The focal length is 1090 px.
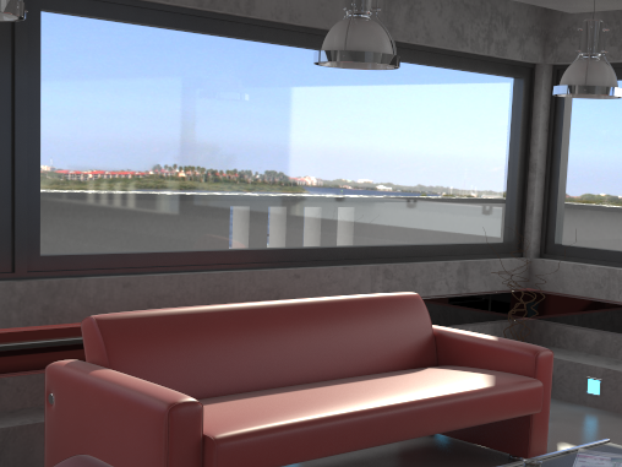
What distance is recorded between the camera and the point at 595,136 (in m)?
8.21

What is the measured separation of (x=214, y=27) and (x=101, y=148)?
1.01 metres

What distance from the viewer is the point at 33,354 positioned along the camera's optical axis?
573cm

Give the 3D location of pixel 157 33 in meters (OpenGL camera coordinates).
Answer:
(-0.85, 1.11, -6.26)

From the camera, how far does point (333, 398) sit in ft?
17.0

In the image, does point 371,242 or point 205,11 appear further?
point 371,242

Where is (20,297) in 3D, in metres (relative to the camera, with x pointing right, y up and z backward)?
(-1.49, -0.33, -5.66)

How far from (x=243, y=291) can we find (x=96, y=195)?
42.5 inches

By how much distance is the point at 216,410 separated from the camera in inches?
194

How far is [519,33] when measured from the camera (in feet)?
26.7

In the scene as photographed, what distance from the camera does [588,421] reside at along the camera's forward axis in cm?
714

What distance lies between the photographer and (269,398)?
5.19 metres

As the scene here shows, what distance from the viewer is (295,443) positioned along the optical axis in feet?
15.4

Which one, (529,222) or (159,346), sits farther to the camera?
(529,222)

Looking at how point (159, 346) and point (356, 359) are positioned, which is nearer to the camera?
point (159, 346)

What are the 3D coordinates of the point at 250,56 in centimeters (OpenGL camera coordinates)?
(-36, 106, -670)

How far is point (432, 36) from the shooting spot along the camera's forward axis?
7.52 m

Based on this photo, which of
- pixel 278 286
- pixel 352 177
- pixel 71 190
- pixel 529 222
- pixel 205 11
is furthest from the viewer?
pixel 529 222

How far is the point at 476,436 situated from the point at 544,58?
3.38 metres

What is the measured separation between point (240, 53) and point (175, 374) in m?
2.25

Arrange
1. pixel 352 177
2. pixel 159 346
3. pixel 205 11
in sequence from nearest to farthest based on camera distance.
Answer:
pixel 159 346
pixel 205 11
pixel 352 177

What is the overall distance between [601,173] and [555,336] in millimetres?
1292

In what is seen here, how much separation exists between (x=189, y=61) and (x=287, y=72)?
73cm
